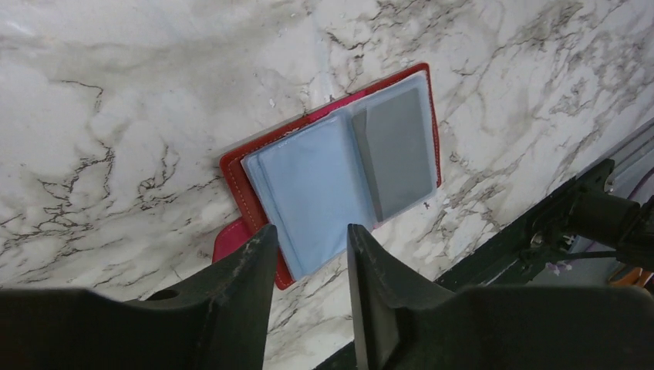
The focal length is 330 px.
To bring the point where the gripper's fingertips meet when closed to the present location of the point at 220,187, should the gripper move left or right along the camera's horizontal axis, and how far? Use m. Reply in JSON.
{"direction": "left", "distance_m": 0.054}

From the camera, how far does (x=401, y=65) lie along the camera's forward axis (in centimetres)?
22.4

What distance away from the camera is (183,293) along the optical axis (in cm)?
7.4

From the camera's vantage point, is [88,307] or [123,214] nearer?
[88,307]

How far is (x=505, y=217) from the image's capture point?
37.0 centimetres

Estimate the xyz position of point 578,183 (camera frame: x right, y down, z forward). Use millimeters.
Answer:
(329, -7, 438)

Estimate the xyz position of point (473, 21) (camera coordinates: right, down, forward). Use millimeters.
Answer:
(106, -125, 247)

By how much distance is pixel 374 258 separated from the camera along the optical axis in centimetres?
10.0

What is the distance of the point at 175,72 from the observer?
0.156 m

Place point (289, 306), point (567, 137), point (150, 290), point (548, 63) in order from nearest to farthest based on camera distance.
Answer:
point (150, 290) < point (289, 306) < point (548, 63) < point (567, 137)

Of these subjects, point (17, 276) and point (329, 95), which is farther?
point (329, 95)

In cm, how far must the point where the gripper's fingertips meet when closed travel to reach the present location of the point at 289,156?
6.0

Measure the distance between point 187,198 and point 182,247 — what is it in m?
0.029

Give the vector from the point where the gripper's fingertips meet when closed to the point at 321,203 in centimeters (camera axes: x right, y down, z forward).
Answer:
(0.1, -0.9, 6.6)

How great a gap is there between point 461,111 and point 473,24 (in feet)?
0.212

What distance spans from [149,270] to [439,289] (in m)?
0.161

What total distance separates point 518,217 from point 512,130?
0.120 m

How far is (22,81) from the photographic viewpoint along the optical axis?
0.129 meters

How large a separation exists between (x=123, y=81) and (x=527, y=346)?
6.72 inches

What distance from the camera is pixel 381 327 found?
0.069 m

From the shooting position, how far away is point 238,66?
17.0 centimetres

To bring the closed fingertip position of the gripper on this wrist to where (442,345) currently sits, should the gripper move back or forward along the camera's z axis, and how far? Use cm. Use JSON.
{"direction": "back", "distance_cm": 10.5}

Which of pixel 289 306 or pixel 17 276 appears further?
pixel 289 306

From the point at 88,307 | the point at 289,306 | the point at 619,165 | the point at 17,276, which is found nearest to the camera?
the point at 88,307

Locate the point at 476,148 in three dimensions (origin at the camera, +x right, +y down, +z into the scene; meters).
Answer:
(0.131, -0.036, 0.299)

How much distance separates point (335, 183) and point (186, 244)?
95 mm

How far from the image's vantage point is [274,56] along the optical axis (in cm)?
17.8
